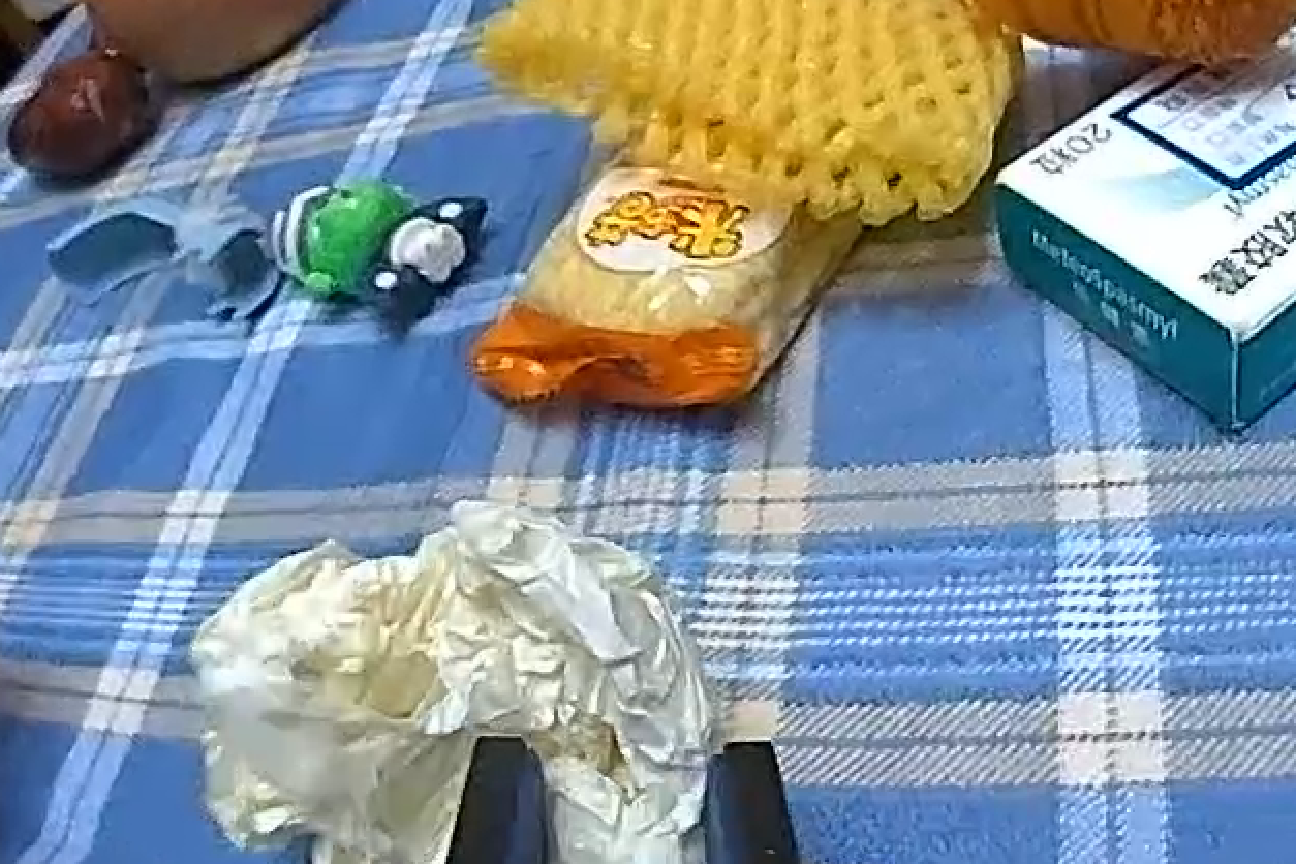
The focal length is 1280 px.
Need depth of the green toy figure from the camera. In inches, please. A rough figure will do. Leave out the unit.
9

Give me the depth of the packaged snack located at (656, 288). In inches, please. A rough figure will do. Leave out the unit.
7

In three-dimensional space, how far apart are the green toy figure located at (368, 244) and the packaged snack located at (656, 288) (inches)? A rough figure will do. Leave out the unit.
3

